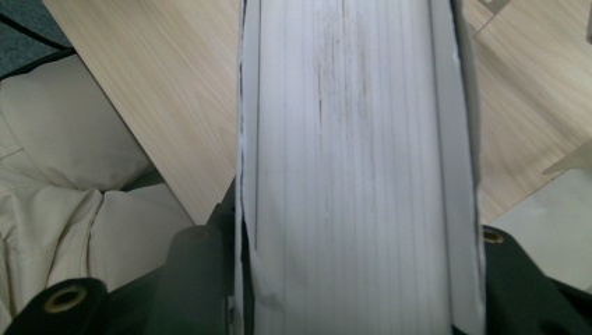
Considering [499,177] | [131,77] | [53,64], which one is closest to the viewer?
[499,177]

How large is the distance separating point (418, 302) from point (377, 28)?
63 millimetres

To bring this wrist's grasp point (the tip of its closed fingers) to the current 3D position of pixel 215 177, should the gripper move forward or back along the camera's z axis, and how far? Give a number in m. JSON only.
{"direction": "forward", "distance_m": 0.169}

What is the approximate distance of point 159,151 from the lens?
28.8 centimetres

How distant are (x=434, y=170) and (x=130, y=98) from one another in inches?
12.14

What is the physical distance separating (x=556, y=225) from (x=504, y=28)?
18.9 centimetres

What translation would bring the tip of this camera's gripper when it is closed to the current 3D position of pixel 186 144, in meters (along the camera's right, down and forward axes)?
(-0.112, -0.028, 0.176)

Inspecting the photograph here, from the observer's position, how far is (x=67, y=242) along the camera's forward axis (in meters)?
0.354

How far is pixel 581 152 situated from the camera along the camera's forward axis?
10.36 inches

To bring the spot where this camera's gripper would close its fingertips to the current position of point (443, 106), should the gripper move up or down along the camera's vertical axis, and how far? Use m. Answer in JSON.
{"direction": "up", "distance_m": 0.020}

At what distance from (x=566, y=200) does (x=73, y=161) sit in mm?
549

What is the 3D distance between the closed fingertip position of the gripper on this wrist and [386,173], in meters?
0.045

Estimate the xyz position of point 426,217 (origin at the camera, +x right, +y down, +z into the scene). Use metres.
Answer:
(0.029, 0.011, 0.067)

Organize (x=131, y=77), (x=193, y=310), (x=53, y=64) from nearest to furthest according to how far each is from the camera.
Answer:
(x=193, y=310), (x=131, y=77), (x=53, y=64)

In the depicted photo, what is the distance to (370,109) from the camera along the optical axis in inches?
2.79

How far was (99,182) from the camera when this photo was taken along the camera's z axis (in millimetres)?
421

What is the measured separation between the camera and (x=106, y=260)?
346mm

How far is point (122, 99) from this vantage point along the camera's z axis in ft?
0.978

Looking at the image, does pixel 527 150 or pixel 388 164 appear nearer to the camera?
pixel 388 164

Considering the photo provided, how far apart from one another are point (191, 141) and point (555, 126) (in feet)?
1.105

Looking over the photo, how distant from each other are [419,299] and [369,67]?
0.175 feet

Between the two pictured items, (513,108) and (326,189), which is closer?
(326,189)

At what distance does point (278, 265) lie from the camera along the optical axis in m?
0.069

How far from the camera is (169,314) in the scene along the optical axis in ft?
0.174

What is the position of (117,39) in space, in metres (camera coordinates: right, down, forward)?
(-0.182, -0.130, 0.308)

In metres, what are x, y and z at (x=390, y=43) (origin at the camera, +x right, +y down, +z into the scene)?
(0.023, -0.029, 0.072)

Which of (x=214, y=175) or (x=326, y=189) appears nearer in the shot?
(x=326, y=189)
